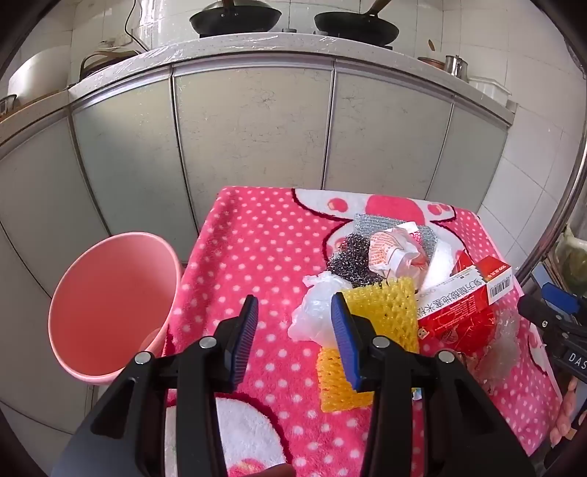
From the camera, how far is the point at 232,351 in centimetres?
7.5

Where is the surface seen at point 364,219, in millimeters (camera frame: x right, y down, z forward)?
(99, -32, 306)

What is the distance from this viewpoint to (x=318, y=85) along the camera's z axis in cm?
43.8

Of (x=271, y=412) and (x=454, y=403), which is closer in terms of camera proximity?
(x=454, y=403)

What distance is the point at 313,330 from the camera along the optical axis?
151 millimetres

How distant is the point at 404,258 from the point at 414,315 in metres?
0.049

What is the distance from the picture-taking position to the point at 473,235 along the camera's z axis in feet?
1.034

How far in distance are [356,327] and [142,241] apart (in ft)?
0.998

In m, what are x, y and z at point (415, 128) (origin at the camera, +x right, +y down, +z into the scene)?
(0.348, -0.326, 0.519)

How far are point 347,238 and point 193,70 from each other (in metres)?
0.506

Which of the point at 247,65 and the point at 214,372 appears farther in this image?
the point at 247,65

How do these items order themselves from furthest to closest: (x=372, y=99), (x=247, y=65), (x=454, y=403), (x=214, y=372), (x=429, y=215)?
(x=372, y=99) > (x=247, y=65) > (x=429, y=215) > (x=214, y=372) > (x=454, y=403)

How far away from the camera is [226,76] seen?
15.63 inches

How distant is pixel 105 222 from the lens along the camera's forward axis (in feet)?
1.944

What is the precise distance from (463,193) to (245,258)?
86.7 cm

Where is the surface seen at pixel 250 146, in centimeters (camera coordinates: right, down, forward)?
(-11.1, -24.0, 52.6)

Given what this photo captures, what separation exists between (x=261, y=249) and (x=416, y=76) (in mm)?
593

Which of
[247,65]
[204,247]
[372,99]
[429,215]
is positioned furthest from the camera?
[372,99]

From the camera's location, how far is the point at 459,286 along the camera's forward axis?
0.496ft

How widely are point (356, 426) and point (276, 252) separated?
199 mm

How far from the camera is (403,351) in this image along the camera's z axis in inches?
2.73

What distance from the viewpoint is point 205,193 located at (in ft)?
1.954

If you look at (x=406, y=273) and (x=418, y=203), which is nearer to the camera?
(x=406, y=273)
